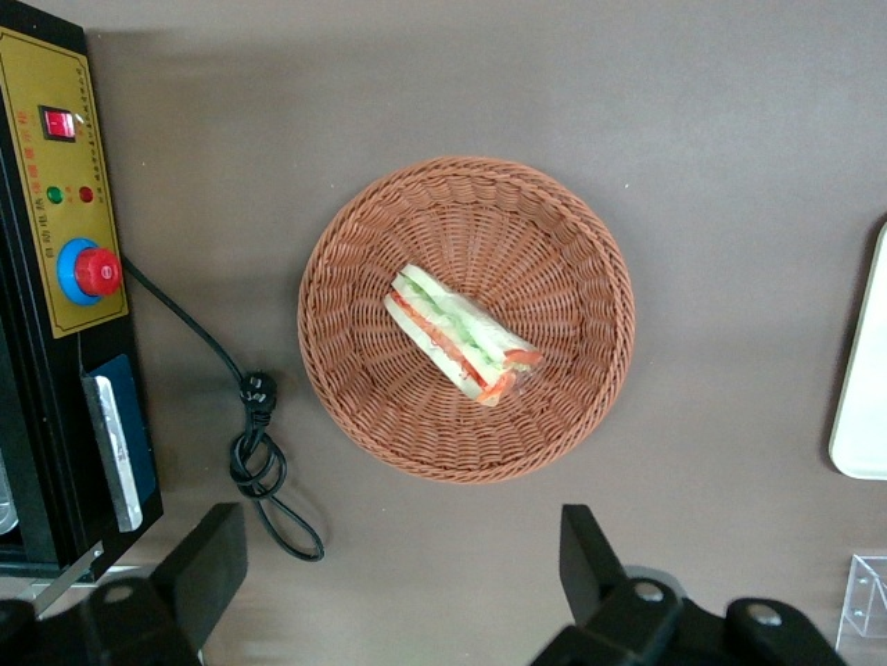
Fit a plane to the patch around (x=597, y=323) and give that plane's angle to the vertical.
28 degrees
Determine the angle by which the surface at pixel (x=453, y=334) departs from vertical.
44 degrees
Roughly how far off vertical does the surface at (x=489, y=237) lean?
85 degrees
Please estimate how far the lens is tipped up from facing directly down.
15 degrees
